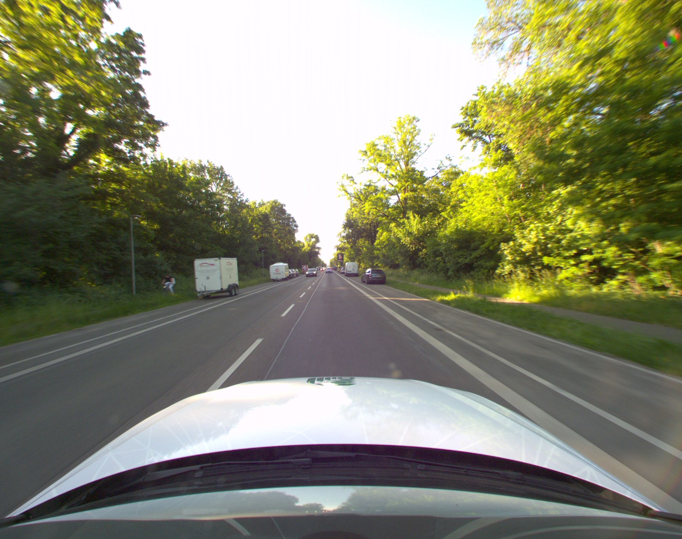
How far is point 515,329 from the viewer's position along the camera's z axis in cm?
731

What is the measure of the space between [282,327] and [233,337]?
135 centimetres

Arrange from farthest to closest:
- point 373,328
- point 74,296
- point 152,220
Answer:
point 152,220, point 74,296, point 373,328

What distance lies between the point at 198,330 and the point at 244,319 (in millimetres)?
1655

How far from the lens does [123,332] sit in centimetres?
773

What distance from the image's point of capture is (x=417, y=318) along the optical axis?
8.77m

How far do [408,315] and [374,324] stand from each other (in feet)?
6.43

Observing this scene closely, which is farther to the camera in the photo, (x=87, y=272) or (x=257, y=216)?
(x=257, y=216)

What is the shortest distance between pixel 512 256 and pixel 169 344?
16664 mm

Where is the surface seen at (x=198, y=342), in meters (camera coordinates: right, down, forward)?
(-3.06, 1.54, 6.14)

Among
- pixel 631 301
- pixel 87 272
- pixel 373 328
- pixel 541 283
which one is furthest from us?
pixel 87 272

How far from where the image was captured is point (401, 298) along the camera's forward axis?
563 inches

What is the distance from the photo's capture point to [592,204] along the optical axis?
1199 centimetres

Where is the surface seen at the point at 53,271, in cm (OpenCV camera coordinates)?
(-1579, 10, 1529)

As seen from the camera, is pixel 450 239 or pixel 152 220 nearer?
pixel 450 239

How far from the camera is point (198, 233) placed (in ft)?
102

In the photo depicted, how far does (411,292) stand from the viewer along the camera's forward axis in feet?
58.8

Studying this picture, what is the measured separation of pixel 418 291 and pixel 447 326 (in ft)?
34.1

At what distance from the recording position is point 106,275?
22.1 metres

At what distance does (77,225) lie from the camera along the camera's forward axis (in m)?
12.5

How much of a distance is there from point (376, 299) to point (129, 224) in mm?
16426

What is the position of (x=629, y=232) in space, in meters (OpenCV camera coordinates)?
(9.39, -1.21, 10.08)

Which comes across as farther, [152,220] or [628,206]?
[152,220]
